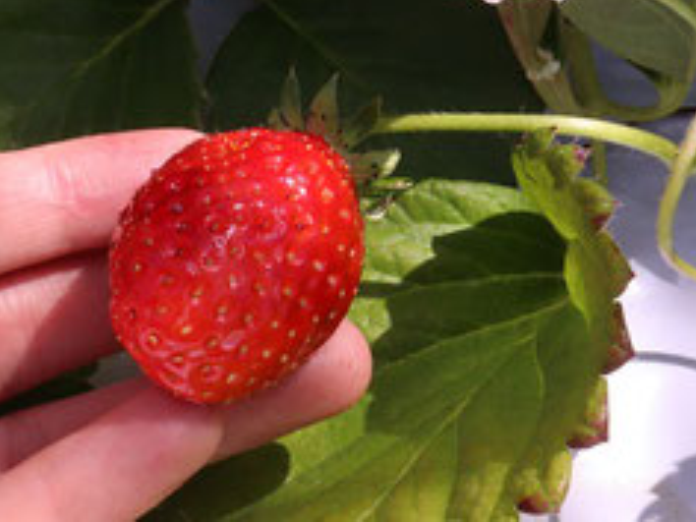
The ripe red strawberry at 234,261 is how far from the camera? Roughly is fine.

Looks like 29cm.

Compute the depth of the strawberry calyx at 343,140 in camera coordinates. Roughly is fine.

It's roughly 32cm from the lens.

Can you measure the strawberry calyx at 343,140 to the ripe red strawberry at 234,261? Roughly is fine.

~3cm

